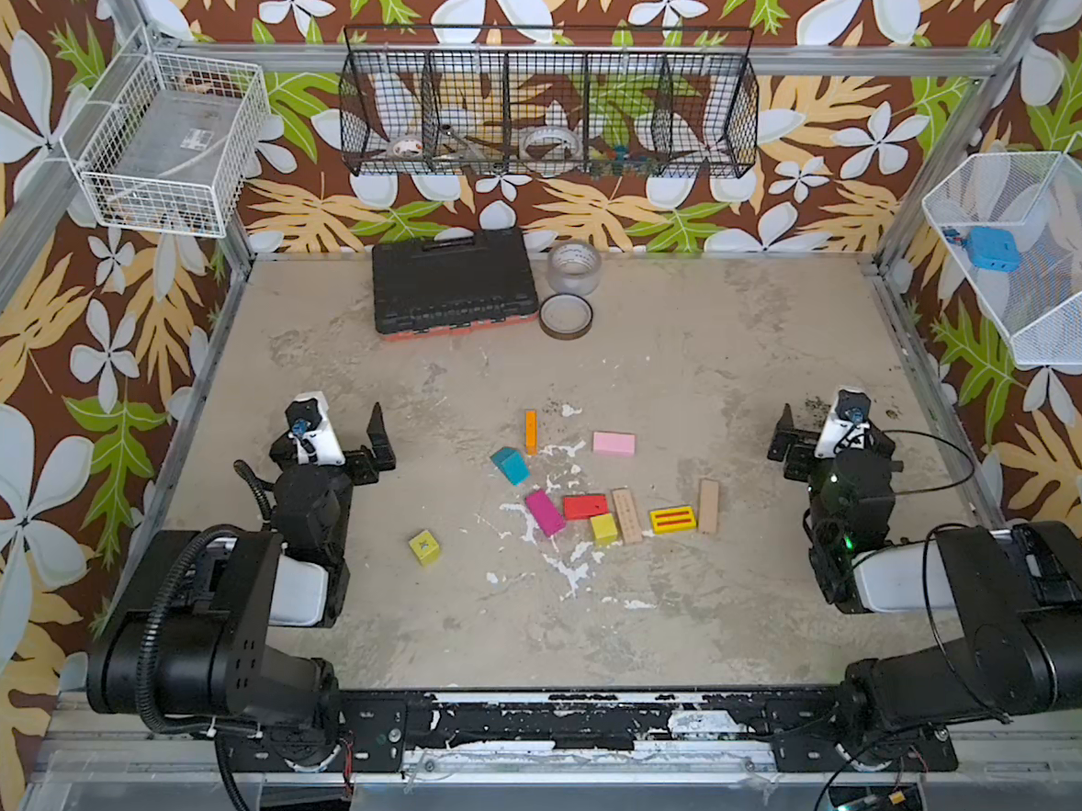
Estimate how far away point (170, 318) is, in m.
1.029
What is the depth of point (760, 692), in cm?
78.6
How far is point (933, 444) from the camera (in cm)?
100.2
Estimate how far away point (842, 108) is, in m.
1.032
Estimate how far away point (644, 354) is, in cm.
109.3
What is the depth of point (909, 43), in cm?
95.0
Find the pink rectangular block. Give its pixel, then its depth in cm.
(606, 444), 97.7 cm
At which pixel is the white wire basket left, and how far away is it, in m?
(167, 141), 0.872 m
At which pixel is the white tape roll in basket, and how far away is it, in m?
(546, 142), 1.001 m
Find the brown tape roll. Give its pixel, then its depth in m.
(568, 316), 1.145 m
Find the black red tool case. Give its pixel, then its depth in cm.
(436, 287), 114.4 cm
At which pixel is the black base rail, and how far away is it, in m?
(410, 728), 0.760 m
